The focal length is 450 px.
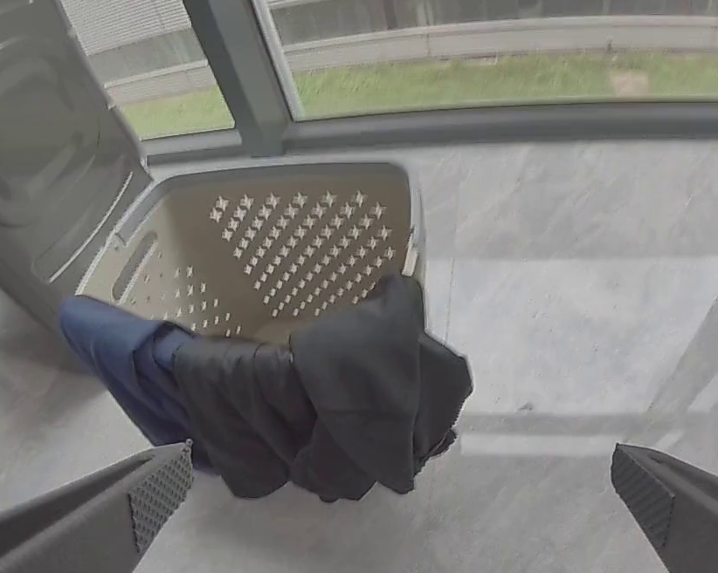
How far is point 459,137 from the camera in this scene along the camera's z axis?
1.045 meters

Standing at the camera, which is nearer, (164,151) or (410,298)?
(410,298)

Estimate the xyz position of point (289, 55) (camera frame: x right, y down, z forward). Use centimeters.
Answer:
(-18.1, -57.4, 104.2)

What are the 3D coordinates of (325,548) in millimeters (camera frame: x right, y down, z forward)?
(-48, 356, 582)

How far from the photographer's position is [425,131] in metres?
1.054

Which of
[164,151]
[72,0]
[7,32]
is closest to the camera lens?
[7,32]

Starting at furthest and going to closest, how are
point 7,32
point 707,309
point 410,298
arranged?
point 707,309 > point 7,32 > point 410,298

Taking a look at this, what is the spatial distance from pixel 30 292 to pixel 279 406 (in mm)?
518

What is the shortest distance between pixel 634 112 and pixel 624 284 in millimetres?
500

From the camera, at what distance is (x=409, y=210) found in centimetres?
51.4

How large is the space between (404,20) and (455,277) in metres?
0.600

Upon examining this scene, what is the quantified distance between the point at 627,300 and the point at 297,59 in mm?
927

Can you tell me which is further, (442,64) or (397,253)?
(442,64)

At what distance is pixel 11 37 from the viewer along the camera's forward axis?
0.539m

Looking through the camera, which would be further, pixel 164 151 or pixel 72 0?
pixel 164 151

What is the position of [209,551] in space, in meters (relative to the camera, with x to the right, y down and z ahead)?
(-0.218, 0.388, 0.608)

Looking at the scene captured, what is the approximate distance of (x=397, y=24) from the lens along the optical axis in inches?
36.44

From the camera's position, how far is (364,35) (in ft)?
3.156

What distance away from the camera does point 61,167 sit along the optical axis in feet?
2.219

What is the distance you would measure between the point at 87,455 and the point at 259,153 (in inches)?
30.91

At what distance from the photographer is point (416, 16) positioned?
0.901 metres

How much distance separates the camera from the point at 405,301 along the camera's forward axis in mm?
358

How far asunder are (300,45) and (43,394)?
99.2 centimetres
